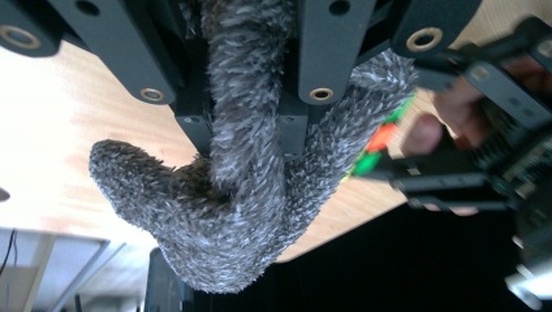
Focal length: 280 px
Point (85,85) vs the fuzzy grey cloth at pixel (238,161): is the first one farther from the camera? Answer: yes
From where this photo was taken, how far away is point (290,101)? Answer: 76 mm
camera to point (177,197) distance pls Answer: 85 mm
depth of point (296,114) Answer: 75 mm
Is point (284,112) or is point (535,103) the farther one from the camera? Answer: point (535,103)
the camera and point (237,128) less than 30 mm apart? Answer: no
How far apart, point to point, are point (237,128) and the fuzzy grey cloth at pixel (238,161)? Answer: 10 mm
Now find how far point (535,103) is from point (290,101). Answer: 116 mm
